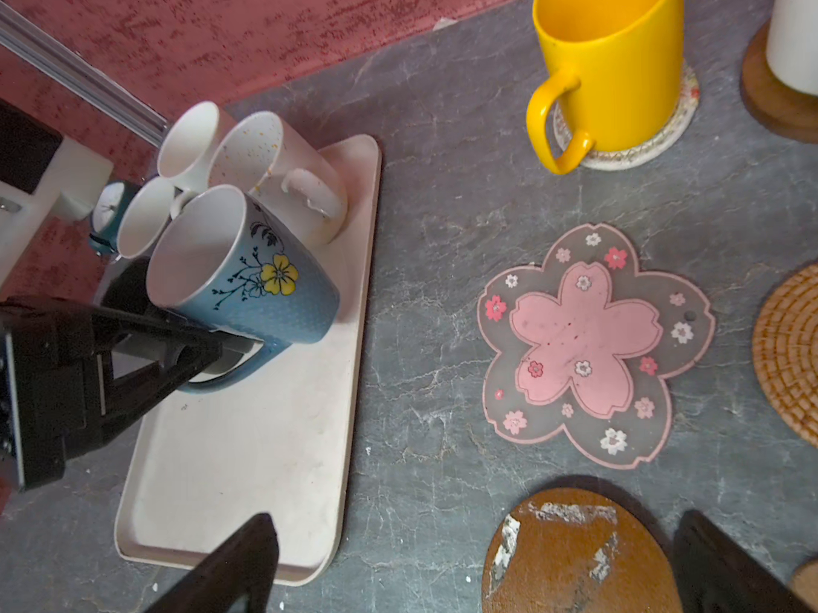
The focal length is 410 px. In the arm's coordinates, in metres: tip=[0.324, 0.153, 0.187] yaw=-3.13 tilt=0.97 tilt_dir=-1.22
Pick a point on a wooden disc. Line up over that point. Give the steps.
Wooden disc: pixel (579, 590)
Going straight down, the gripper lands at: (591, 518)
Error right in the image ~ -0.011 m
Error up in the image ~ -0.033 m
Image right, in the arm's axes = (cos(yaw), sin(yaw)) = (cos(-3.13), sin(-3.13)) = (-1.000, -0.012)
Image up, in the arm's axes = (-sin(yaw), cos(yaw)) = (0.012, -1.000)
Move = error right * image right + error up * image up = -0.011 * (-1.000, -0.012) + (-0.033) * (0.012, -1.000) = (0.011, 0.033) m
New position = tip + move = (0.324, 0.153) + (0.011, 0.033) = (0.335, 0.186) m
Length of the move = sqrt(0.011**2 + 0.033**2) = 0.035 m
Lined up already (within 0.02 m)? 0.035 >= 0.02, so no
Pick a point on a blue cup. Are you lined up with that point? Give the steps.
Blue cup: pixel (236, 276)
Going straight down, the gripper lands at: (591, 518)
Error right in the image ~ -0.162 m
Error up in the image ~ 0.120 m
Image right, in the arm's axes = (cos(yaw), sin(yaw)) = (cos(-3.13), sin(-3.13)) = (-1.000, -0.012)
Image up, in the arm's axes = (-sin(yaw), cos(yaw)) = (0.012, -1.000)
Move = error right * image right + error up * image up = -0.162 * (-1.000, -0.012) + 0.120 * (0.012, -1.000) = (0.163, -0.118) m
New position = tip + move = (0.324, 0.153) + (0.163, -0.118) = (0.487, 0.035) m
Length of the move = sqrt(0.163**2 + (-0.118)**2) = 0.201 m
Lined up (within 0.02 m)? 0.201 >= 0.02, so no
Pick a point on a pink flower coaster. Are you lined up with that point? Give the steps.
Pink flower coaster: pixel (591, 328)
Going straight down, the gripper lands at: (591, 518)
Error right in the image ~ 0.012 m
Error up in the image ~ 0.107 m
Image right, in the arm's axes = (cos(yaw), sin(yaw)) = (cos(-3.13), sin(-3.13)) = (-1.000, -0.012)
Image up, in the arm's axes = (-sin(yaw), cos(yaw)) = (0.012, -1.000)
Move = error right * image right + error up * image up = 0.012 * (-1.000, -0.012) + 0.107 * (0.012, -1.000) = (-0.011, -0.107) m
New position = tip + move = (0.324, 0.153) + (-0.011, -0.107) = (0.313, 0.046) m
Length of the move = sqrt((-0.011)**2 + (-0.107)**2) = 0.108 m
Lined up (within 0.02 m)? 0.108 >= 0.02, so no
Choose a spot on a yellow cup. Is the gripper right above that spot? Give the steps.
Yellow cup: pixel (606, 4)
Going straight down, the gripper lands at: (591, 518)
Error right in the image ~ 0.059 m
Error up in the image ~ 0.279 m
Image right, in the arm's axes = (cos(yaw), sin(yaw)) = (cos(-3.13), sin(-3.13)) = (-1.000, -0.012)
Image up, in the arm's axes = (-sin(yaw), cos(yaw)) = (0.012, -1.000)
Move = error right * image right + error up * image up = 0.059 * (-1.000, -0.012) + 0.279 * (0.012, -1.000) = (-0.056, -0.280) m
New position = tip + move = (0.324, 0.153) + (-0.056, -0.280) = (0.268, -0.127) m
Length of the move = sqrt((-0.056)**2 + (-0.280)**2) = 0.286 m
Lined up (within 0.02 m)? 0.286 >= 0.02, so no
